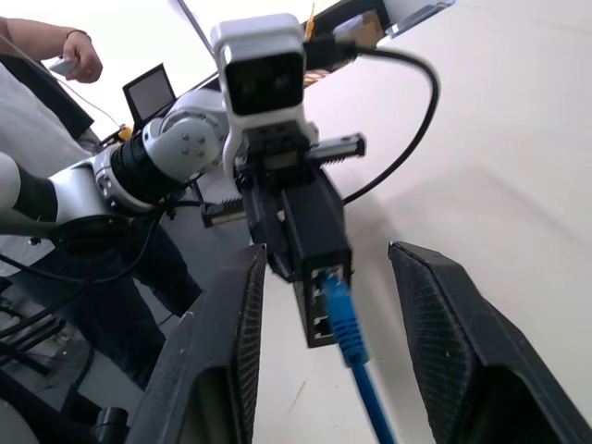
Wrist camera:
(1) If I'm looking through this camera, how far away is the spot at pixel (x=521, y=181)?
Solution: Approx. 25.9 centimeters
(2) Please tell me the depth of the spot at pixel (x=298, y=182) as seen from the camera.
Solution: Approx. 19.2 centimeters
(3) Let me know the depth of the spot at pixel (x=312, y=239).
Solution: Approx. 14.4 centimeters
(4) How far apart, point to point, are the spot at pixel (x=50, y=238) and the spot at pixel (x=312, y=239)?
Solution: Approx. 26.8 centimeters
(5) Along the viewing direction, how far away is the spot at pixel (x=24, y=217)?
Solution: Approx. 27.9 centimeters
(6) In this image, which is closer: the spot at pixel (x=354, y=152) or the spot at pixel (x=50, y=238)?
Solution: The spot at pixel (x=354, y=152)
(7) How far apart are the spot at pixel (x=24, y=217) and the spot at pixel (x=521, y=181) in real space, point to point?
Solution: Approx. 37.4 centimeters
